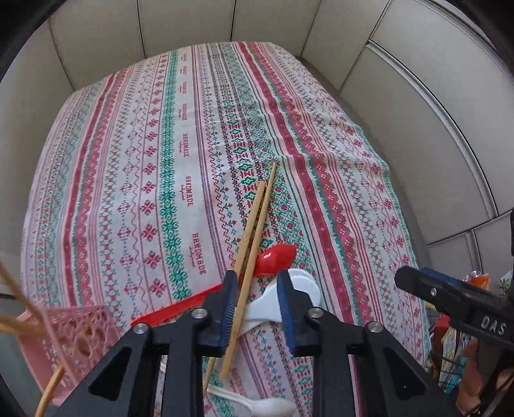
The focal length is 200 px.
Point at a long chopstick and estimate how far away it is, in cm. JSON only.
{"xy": [256, 245], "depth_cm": 19.1}
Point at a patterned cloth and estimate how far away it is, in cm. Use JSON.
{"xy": [154, 159], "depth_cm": 21.7}
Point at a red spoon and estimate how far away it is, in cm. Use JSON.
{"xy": [279, 257], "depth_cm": 19.3}
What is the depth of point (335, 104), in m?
0.30
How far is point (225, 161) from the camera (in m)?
0.23
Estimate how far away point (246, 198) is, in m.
0.21
